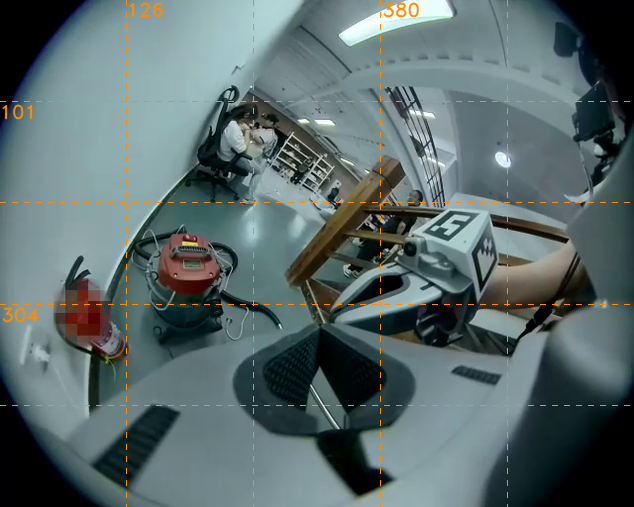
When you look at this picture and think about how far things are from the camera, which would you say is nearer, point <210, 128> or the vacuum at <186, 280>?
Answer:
the vacuum at <186, 280>
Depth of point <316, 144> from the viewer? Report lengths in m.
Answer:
4.19 m
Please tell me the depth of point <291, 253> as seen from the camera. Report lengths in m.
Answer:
1.76 m
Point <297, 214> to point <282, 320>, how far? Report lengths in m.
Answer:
2.33 m
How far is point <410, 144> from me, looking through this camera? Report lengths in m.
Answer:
2.51 m
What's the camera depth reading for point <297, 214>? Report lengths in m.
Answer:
2.96 m
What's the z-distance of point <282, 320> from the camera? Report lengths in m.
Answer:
1.00 m
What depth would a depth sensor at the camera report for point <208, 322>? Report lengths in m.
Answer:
0.60 m
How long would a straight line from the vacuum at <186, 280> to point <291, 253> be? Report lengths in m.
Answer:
1.39 m
